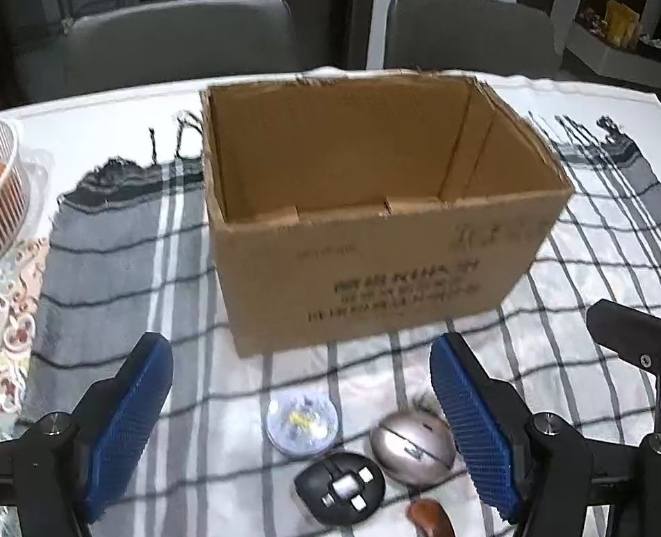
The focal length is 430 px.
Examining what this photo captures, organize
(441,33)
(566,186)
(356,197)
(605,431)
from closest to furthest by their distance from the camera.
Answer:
1. (566,186)
2. (605,431)
3. (356,197)
4. (441,33)

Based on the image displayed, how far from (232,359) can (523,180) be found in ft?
0.86

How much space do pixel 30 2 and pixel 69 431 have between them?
5.598 feet

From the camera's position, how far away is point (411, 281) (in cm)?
27.8

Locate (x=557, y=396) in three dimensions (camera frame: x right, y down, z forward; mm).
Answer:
(195, 113, 320)

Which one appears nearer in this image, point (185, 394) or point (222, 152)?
point (185, 394)

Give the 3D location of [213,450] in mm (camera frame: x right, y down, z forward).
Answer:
(-80, 131, 276)

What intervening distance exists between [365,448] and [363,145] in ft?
0.81

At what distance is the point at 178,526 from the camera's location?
239 millimetres

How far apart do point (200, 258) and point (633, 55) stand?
2875 mm

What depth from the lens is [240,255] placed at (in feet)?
0.71

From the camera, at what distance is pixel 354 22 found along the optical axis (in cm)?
131.0

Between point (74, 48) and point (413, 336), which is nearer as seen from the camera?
point (413, 336)

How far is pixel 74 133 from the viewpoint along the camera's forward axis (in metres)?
0.48

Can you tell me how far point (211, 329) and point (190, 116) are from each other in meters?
0.32

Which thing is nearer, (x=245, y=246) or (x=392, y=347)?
(x=245, y=246)

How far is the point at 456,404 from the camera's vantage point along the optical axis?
95mm

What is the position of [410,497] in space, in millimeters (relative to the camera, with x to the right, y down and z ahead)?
(58, 163, 269)

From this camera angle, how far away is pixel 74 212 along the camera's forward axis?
38.9 cm

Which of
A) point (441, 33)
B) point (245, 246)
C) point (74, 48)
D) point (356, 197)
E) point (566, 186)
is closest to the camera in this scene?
point (245, 246)

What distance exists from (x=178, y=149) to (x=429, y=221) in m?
0.36

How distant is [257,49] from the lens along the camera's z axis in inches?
22.64

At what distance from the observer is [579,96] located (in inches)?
26.02
